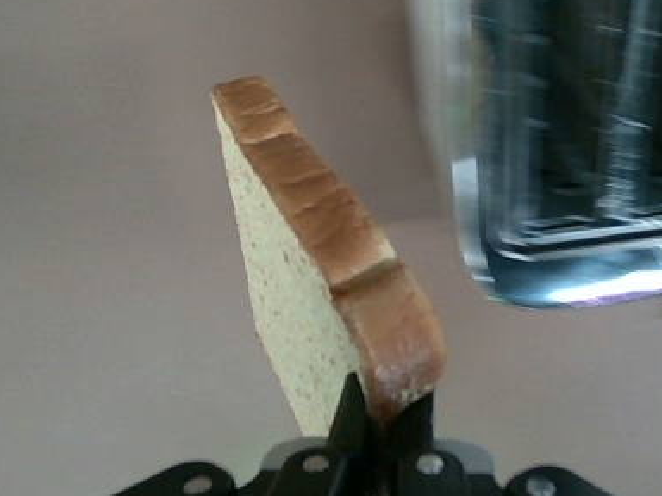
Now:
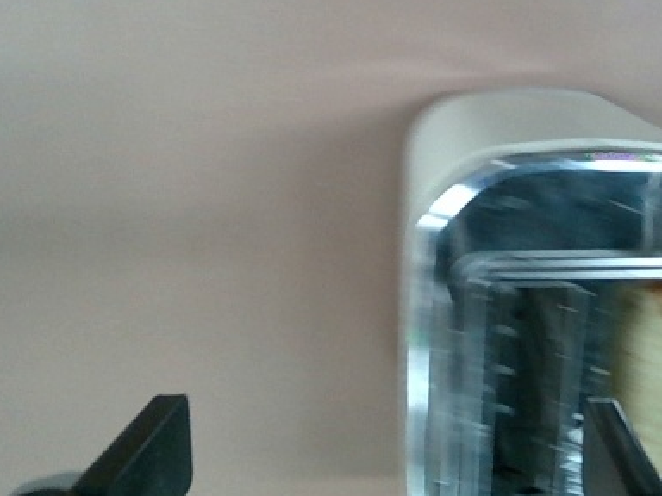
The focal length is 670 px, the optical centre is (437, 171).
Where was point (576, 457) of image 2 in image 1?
[624, 130]
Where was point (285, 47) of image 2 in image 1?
out of view
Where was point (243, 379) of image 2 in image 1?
hidden
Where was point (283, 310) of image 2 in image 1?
[291, 56]
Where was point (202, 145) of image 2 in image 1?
out of view
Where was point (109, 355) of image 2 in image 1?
[116, 120]
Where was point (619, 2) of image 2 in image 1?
out of view
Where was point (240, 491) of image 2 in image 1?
hidden
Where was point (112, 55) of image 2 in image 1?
out of view
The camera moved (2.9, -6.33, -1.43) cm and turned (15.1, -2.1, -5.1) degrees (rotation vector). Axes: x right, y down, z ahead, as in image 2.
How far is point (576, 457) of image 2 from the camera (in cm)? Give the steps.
Same point in image 1: (624, 130)
Lens distortion: small
Without the rotation = (624, 130) rotated by (-15.1, 2.1, 5.1) degrees = (650, 328)
Shift in y = 328 − 457 = -129 px
Pixels from centre = 328 − 171 = 157 px
Depth = (focal length × move down − pixels from centre × move ahead) / shift = (670 × (-6.33) − 157 × (-1.43)) / (-129) = (-4241.1 − (-224.51)) / (-129) = -4016.59 / (-129) = 31.1 cm
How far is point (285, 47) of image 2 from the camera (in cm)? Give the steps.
Same point in image 1: out of view, so can't triangulate
Estimated depth ≈ 41.9 cm
